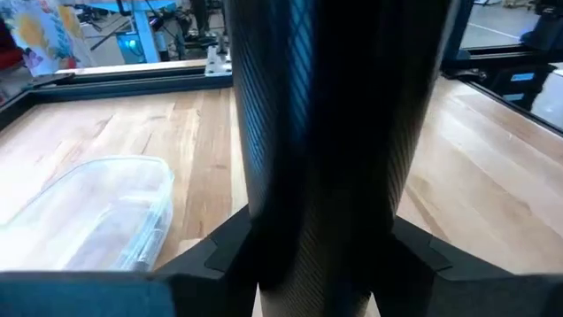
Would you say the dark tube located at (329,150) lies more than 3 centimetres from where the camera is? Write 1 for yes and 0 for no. 1
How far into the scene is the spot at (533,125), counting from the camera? 37.2 centimetres.
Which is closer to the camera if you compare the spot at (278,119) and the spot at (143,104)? The spot at (278,119).
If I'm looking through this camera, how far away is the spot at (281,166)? 6.0 centimetres.
